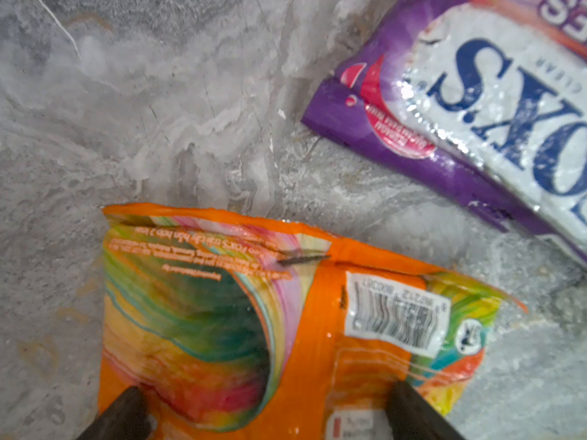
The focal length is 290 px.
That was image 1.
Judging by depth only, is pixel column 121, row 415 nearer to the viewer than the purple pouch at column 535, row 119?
yes
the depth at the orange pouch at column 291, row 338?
8 cm
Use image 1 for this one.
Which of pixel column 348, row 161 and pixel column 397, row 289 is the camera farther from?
pixel column 348, row 161
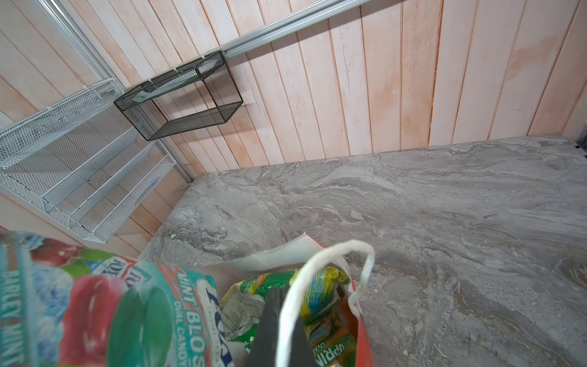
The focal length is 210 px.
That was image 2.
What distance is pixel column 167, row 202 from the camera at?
87 cm
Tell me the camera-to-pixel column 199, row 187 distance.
85 cm
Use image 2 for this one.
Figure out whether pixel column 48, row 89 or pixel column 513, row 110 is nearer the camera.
pixel column 513, row 110
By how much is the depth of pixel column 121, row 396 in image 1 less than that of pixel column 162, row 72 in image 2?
54 cm
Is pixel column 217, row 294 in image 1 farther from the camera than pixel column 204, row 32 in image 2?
no
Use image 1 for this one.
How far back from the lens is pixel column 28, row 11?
11 cm
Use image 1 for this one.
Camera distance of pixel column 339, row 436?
8 cm
